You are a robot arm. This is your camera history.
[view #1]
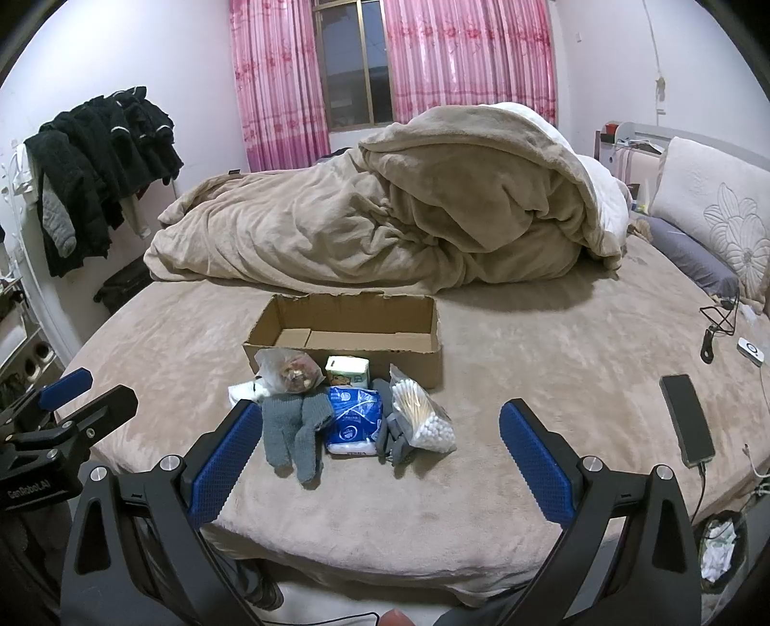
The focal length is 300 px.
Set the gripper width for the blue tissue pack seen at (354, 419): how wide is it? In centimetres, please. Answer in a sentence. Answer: It's about 5.1 centimetres across.
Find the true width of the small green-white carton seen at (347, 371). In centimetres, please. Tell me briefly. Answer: Roughly 3.4 centimetres.
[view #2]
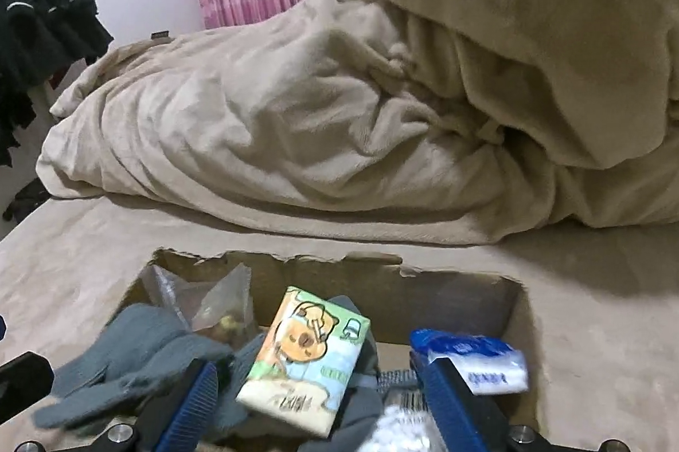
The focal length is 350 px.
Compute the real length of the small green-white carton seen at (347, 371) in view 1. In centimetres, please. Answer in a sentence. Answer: I'd put the small green-white carton seen at (347, 371) in view 1 at 5.2 centimetres.
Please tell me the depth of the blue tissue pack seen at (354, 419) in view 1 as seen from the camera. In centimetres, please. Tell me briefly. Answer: Around 30.6 centimetres.
